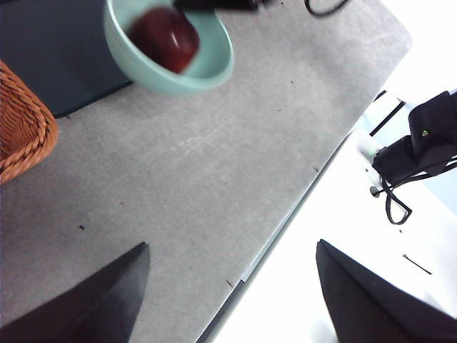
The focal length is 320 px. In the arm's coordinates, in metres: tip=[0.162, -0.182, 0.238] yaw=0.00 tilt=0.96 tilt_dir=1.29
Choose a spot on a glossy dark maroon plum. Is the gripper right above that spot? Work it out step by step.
Glossy dark maroon plum: at (162, 33)
Where the gripper would land: (145, 321)
Error right in the image ≈ -0.036 m (measured parallel to the ground, though from here the point appears right of the landing spot)
Error up in the image ≈ 0.243 m
Image right, in the arm's axes = (cos(yaw), sin(yaw)) = (cos(0.00), sin(0.00)) = (1.000, 0.000)
Image up, in the arm's axes = (-sin(yaw), cos(yaw)) = (0.000, 1.000)
Move = error right · image right + error up · image up = -0.036 · (1.000, 0.000) + 0.243 · (0.000, 1.000) = (-0.036, 0.243) m
Goal = tip + move = (0.162, -0.182) + (-0.036, 0.243) = (0.126, 0.061) m
Length of the move = √((-0.036)² + 0.243²) = 0.246 m
Lined up (within 0.02 m)? 0.246 ≥ 0.02, so no
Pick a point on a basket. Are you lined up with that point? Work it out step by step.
Basket: at (29, 130)
Where the gripper would land: (145, 321)
Error right in the image ≈ -0.125 m
Error up in the image ≈ 0.134 m
Image right, in the arm's axes = (cos(yaw), sin(yaw)) = (cos(0.00), sin(0.00)) = (1.000, 0.000)
Image up, in the arm's axes = (-sin(yaw), cos(yaw)) = (0.000, 1.000)
Move = error right · image right + error up · image up = -0.125 · (1.000, 0.000) + 0.134 · (0.000, 1.000) = (-0.125, 0.134) m
Goal = tip + move = (0.162, -0.182) + (-0.125, 0.134) = (0.037, -0.048) m
Length of the move = √((-0.125)² + 0.134²) = 0.183 m
Lined up (within 0.02 m)? 0.183 ≥ 0.02, so no
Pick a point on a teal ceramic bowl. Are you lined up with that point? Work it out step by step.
Teal ceramic bowl: at (210, 68)
Where the gripper would land: (145, 321)
Error right in the image ≈ 0.022 m
Error up in the image ≈ 0.250 m
Image right, in the arm's axes = (cos(yaw), sin(yaw)) = (cos(0.00), sin(0.00)) = (1.000, 0.000)
Image up, in the arm's axes = (-sin(yaw), cos(yaw)) = (0.000, 1.000)
Move = error right · image right + error up · image up = 0.022 · (1.000, 0.000) + 0.250 · (0.000, 1.000) = (0.022, 0.250) m
Goal = tip + move = (0.162, -0.182) + (0.022, 0.250) = (0.184, 0.068) m
Length of the move = √(0.022² + 0.250²) = 0.251 m
Lined up (within 0.02 m)? 0.251 ≥ 0.02, so no
